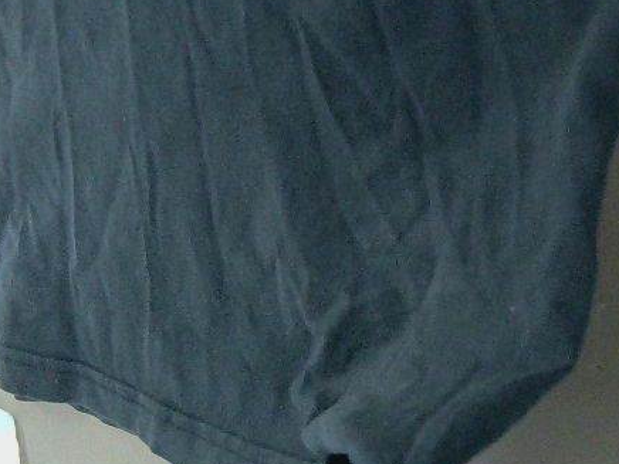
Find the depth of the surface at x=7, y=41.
The camera is separated from the surface at x=7, y=41 by 27.1 centimeters.

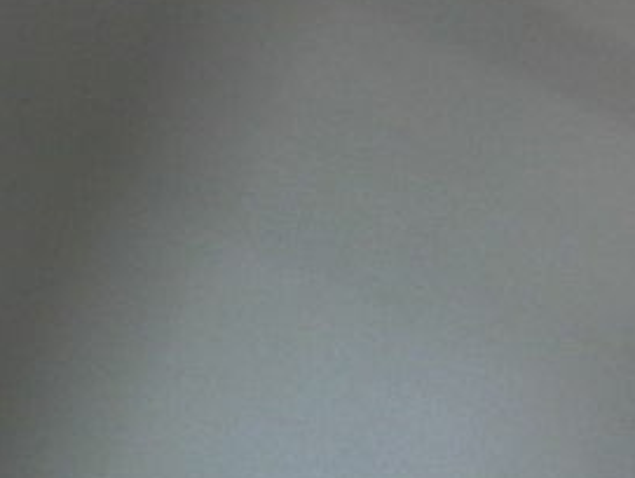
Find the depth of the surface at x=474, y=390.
The camera is separated from the surface at x=474, y=390 by 47.2 centimeters.

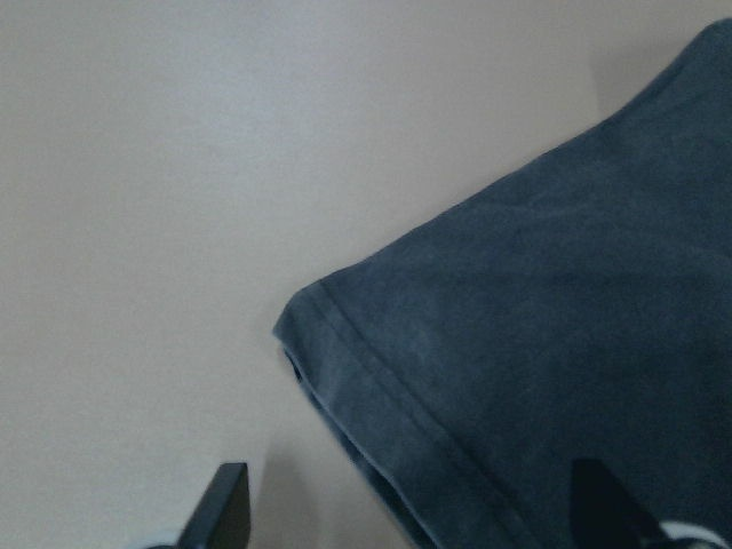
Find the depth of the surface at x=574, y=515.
The camera is separated from the surface at x=574, y=515 by 13.0 centimeters.

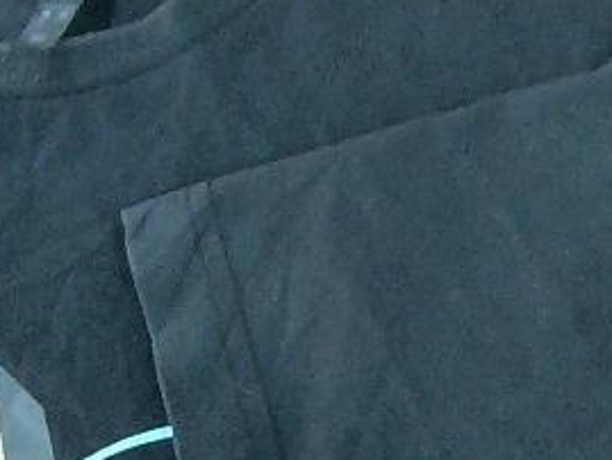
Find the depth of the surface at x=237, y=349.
The camera is separated from the surface at x=237, y=349 by 26.7 centimeters.

